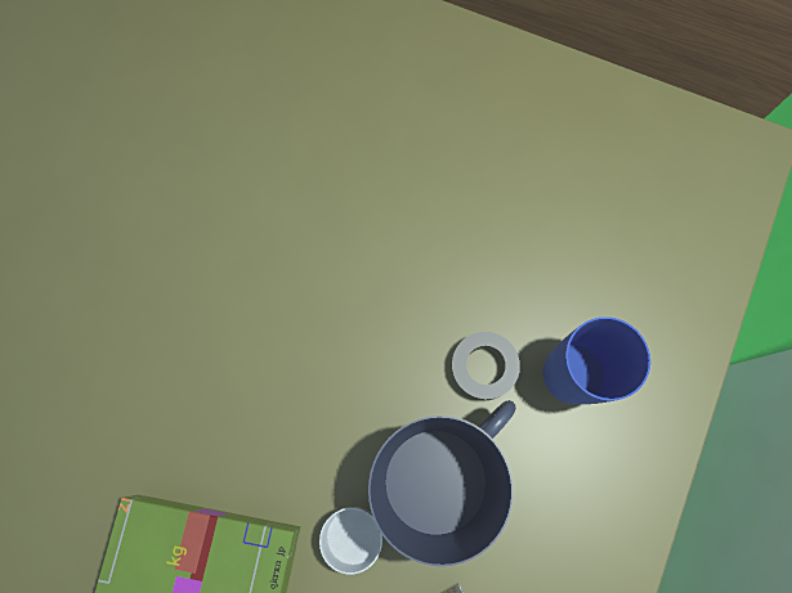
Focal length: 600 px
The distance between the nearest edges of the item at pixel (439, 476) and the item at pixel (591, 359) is 38 millimetres.
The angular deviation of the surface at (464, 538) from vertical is 7°.
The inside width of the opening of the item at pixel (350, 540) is 45 millimetres.
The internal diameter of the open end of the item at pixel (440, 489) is 93 millimetres.
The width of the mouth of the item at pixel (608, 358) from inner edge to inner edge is 56 millimetres.
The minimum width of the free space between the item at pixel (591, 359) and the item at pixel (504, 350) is 21 millimetres.
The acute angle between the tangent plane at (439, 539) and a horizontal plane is 80°.
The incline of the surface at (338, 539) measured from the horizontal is 0°.
